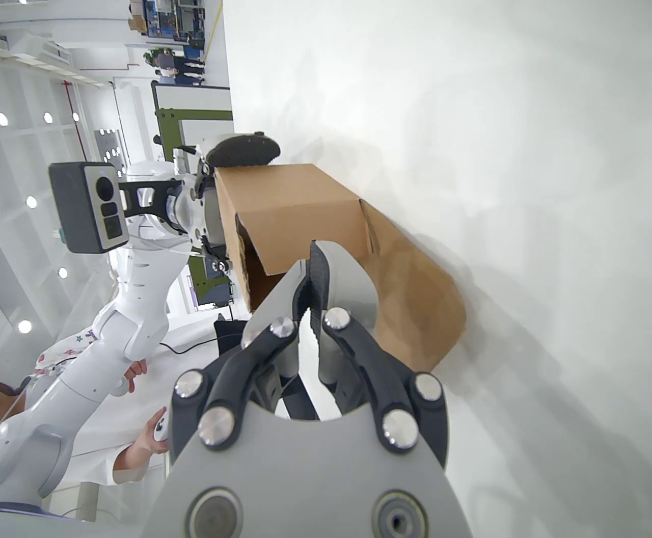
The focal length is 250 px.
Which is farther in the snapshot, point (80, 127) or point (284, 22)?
point (80, 127)

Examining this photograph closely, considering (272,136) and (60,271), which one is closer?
(272,136)

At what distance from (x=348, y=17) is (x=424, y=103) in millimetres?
82

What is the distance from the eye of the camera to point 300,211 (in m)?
0.144

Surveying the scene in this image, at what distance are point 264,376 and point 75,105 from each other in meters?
8.427

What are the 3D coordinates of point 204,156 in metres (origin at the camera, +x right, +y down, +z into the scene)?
(-0.084, -0.073, 0.172)

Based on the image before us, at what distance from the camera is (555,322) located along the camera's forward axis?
7.0cm

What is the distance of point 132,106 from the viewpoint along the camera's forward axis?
5241mm

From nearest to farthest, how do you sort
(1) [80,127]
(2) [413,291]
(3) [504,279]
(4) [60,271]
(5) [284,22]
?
(3) [504,279], (2) [413,291], (5) [284,22], (4) [60,271], (1) [80,127]

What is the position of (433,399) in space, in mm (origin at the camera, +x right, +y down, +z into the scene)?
(31, 39, 63)

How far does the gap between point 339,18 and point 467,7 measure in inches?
3.67

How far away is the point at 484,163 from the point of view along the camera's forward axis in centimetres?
8.1

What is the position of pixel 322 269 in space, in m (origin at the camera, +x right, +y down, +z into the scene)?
(0.001, 0.005, 0.104)

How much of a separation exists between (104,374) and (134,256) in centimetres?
26.9

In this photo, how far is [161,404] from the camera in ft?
2.231

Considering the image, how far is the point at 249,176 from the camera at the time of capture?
0.565 feet

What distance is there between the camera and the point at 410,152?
0.111m

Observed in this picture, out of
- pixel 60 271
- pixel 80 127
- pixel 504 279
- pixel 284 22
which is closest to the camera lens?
pixel 504 279

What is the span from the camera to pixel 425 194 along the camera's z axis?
0.108 metres

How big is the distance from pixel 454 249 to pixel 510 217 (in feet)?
0.085

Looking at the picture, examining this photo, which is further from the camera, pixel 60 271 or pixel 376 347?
pixel 60 271

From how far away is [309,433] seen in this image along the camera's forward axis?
0.055 meters

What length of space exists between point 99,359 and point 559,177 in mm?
618
